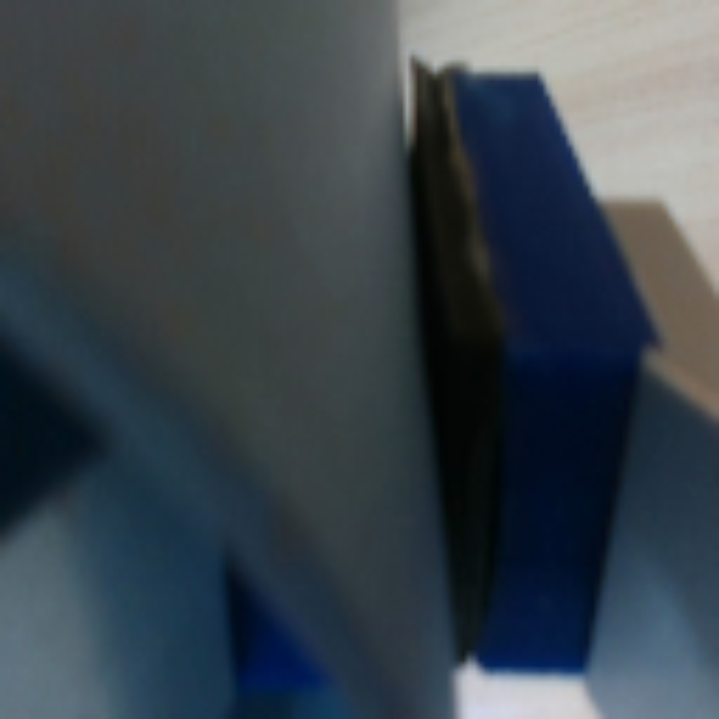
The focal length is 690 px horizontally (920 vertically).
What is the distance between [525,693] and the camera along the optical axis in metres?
0.216

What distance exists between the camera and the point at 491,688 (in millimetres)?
215
